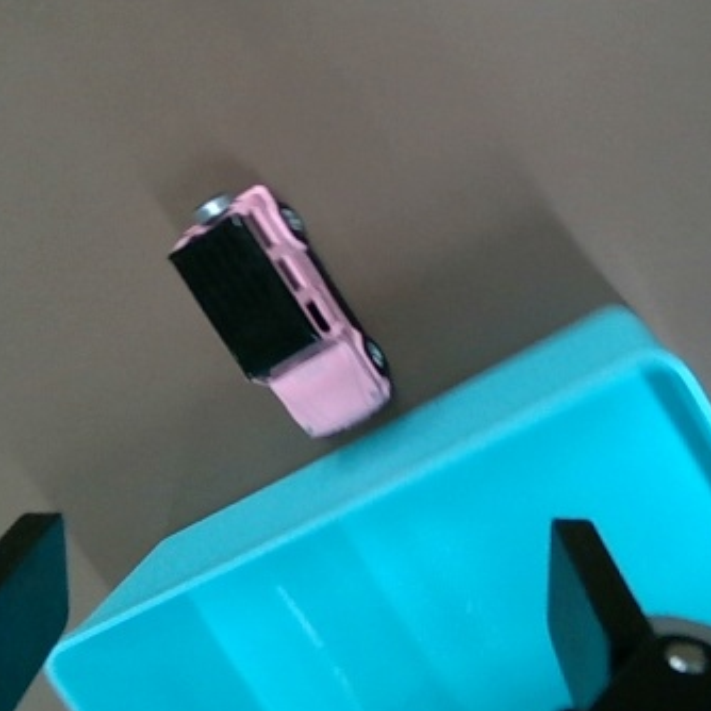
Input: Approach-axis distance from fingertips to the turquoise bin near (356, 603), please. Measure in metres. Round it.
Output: Something like 0.27 metres.
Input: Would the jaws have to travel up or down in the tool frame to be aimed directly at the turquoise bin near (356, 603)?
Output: Move down.
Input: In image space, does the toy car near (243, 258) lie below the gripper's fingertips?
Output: No.
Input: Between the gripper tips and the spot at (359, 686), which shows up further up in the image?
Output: In the image, the gripper tips appear further up.
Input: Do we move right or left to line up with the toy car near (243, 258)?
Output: For the toy car near (243, 258), it's left.
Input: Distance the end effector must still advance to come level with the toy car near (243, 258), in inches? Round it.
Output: Around 9 inches forward.
